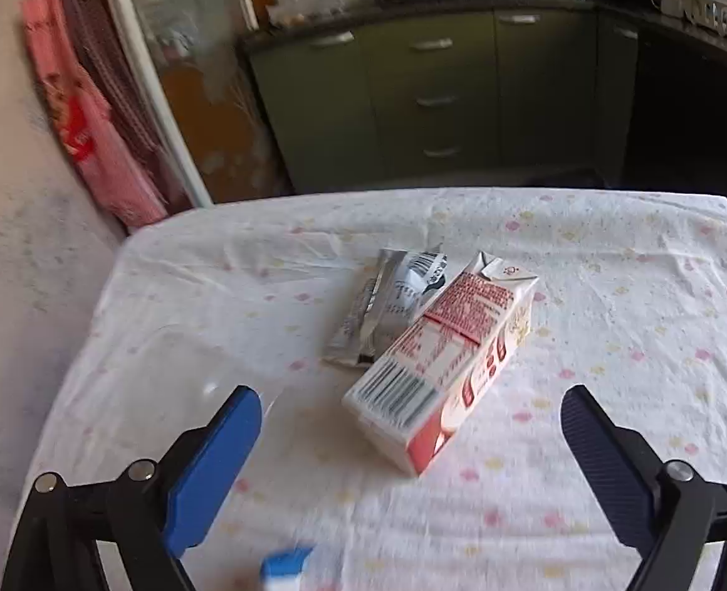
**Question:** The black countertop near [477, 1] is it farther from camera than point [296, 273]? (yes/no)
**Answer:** Yes.

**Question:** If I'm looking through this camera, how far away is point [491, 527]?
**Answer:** Somewhere near 0.155 metres.

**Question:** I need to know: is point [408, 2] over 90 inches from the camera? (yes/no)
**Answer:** No.

